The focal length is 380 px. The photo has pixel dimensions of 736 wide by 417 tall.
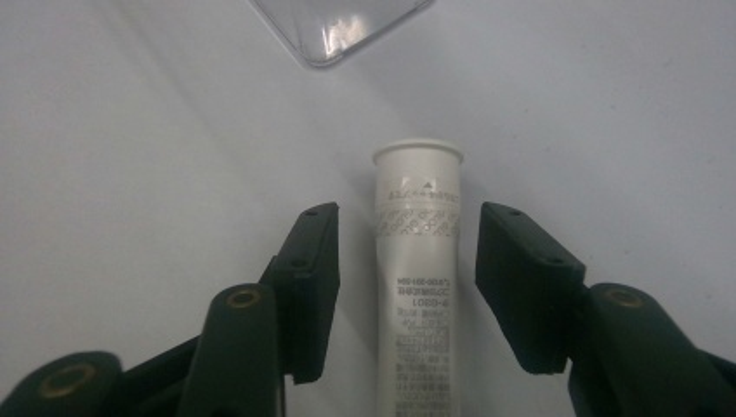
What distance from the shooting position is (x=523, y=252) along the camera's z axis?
7.4 cm

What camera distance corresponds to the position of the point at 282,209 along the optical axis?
120 millimetres

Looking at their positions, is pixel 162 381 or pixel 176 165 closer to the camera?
pixel 162 381

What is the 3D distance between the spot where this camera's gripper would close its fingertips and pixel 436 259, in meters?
0.020

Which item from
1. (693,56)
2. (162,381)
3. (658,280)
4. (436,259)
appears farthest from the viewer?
(693,56)

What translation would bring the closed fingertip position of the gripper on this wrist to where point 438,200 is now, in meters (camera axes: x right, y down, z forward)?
(0.009, -0.009, -0.014)

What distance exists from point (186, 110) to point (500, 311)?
0.116 m

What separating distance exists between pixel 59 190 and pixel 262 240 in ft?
0.219

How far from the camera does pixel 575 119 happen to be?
0.134 m

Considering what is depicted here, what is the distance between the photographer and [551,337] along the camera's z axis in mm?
71

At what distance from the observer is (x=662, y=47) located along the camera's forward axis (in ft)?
0.471

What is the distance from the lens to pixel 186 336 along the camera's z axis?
0.109m

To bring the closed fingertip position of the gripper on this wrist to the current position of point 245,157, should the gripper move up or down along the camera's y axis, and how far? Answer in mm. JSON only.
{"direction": "up", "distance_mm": 23}

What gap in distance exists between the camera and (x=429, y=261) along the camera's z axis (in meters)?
0.095

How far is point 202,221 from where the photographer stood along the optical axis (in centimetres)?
11.8

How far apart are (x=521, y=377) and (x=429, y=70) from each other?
105mm

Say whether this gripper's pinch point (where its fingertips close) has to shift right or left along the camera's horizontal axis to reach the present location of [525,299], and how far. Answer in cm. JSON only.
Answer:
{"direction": "right", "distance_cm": 2.2}

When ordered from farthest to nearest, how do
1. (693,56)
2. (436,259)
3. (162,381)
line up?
(693,56) > (436,259) > (162,381)

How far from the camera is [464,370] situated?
0.362 feet

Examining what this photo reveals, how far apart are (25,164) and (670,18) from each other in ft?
0.781

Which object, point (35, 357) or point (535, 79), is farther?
point (535, 79)

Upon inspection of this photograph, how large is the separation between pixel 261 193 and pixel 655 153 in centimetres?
13.7

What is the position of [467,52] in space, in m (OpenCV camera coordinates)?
(0.037, -0.057, 0.139)

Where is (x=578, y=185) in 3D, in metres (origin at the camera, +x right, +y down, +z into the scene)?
(0.071, -0.008, 0.127)

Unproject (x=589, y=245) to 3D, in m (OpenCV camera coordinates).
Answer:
(0.072, 0.012, 0.122)

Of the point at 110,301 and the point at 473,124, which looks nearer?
the point at 110,301

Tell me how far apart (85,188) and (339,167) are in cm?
8.1
